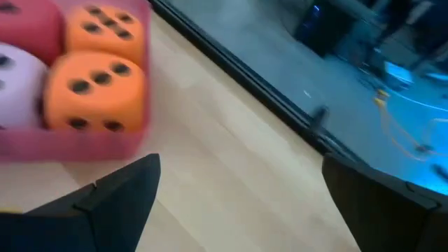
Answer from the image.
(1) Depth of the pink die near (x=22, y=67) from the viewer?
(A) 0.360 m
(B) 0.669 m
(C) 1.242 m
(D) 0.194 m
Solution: D
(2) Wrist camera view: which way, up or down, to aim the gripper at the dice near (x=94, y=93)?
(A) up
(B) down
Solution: A
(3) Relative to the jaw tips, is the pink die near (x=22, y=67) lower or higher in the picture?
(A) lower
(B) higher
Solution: B
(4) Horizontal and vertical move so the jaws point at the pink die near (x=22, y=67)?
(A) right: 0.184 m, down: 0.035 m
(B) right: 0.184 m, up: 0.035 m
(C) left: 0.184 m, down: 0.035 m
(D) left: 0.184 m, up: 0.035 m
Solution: D
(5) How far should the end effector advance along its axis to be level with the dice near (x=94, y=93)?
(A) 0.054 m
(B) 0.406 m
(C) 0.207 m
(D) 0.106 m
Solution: D
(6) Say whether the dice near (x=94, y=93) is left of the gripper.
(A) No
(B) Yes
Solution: B
